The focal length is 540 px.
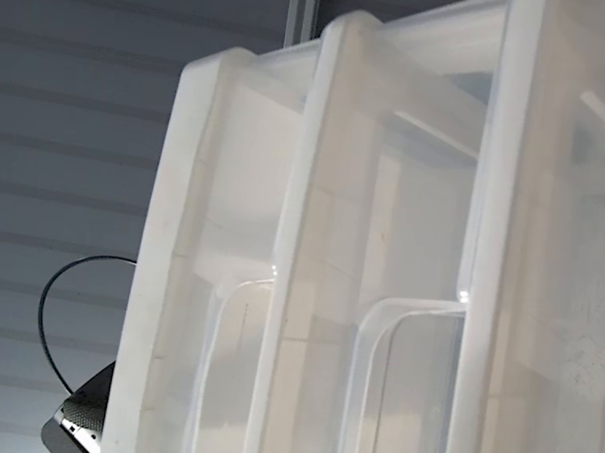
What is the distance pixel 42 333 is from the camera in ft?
2.52

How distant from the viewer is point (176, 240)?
19.6 cm

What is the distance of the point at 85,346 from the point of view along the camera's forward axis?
0.76 m

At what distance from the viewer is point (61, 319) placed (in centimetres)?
76.9

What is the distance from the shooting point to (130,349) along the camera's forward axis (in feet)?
0.64

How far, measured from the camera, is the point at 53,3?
77.7cm

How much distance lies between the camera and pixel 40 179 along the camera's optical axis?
77.8cm

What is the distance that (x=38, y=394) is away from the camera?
0.78 metres

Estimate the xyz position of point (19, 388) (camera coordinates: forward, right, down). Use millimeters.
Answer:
(781, -333, 192)

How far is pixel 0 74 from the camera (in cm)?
79.2

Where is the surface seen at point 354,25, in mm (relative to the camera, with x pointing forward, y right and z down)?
(173, 18, -57)

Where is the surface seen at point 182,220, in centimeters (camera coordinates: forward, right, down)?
(19.7, -3.6, -0.1)
